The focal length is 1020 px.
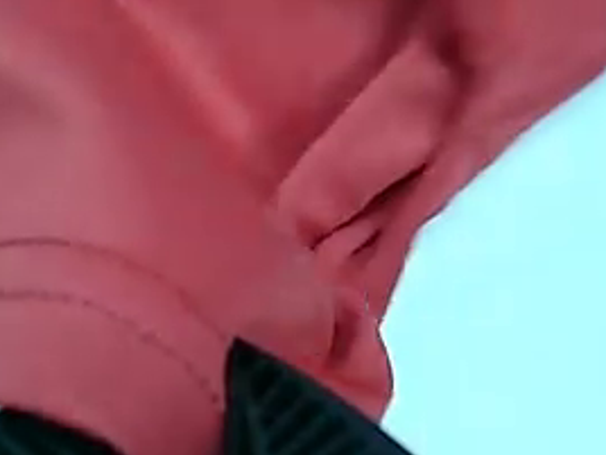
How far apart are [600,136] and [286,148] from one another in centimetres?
7.0

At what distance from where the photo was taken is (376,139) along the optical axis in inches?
8.44

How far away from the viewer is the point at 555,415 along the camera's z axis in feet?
0.817

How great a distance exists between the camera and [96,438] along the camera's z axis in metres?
0.108

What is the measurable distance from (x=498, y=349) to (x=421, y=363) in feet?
0.060

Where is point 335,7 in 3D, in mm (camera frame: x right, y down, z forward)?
(7, -45, 211)

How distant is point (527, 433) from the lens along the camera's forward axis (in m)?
0.251

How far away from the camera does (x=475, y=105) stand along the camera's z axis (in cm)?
21.4

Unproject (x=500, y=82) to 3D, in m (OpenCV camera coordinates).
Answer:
(0.040, -0.030, 0.212)

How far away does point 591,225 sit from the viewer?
0.234 meters

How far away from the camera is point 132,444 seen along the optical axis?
0.111 metres

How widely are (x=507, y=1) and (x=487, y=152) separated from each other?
0.034 meters

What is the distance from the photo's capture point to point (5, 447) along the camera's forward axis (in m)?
0.102

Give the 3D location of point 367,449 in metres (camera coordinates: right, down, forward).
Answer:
(0.007, 0.023, 0.106)

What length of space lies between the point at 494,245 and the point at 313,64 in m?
0.061

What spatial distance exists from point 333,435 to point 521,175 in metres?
0.135

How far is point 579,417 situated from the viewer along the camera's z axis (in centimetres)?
24.9
